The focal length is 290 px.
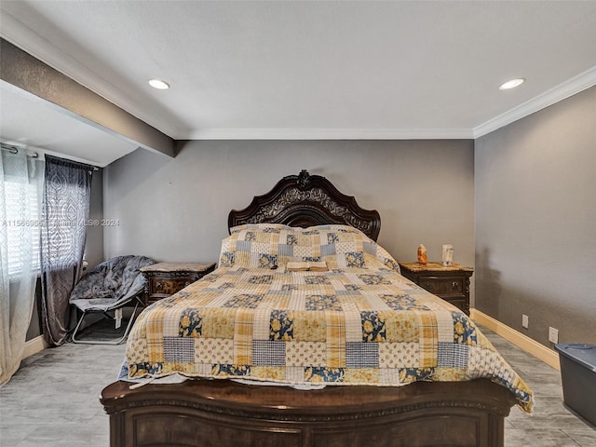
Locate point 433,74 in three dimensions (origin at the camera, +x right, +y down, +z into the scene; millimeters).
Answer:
(971, -1071, 2062)

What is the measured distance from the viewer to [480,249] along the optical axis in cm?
339

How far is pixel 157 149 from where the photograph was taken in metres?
3.11

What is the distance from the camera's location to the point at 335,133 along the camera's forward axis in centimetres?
337

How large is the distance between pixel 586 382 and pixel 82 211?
455 centimetres

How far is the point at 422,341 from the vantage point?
137cm

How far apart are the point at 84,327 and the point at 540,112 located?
16.9 feet

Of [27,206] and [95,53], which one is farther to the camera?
[27,206]

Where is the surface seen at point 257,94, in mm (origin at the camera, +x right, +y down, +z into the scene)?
(-339, -1080, 2410)

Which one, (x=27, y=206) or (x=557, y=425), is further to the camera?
(x=27, y=206)

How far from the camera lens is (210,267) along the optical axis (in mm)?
3256

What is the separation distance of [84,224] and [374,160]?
3.40m

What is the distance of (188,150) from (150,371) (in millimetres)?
2713

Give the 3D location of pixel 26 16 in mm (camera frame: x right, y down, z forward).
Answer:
(-1376, -1050, 1458)

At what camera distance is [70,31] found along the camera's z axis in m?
1.59

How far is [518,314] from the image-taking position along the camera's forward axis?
283 cm

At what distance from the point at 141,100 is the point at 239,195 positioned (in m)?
1.38

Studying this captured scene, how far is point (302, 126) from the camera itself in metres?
3.25

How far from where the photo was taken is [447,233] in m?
3.47

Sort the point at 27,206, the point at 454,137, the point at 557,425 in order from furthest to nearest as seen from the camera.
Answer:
the point at 454,137, the point at 27,206, the point at 557,425

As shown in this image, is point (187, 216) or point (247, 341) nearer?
point (247, 341)

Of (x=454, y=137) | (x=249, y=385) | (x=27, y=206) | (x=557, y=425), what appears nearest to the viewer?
(x=249, y=385)

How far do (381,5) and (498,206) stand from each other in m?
2.58
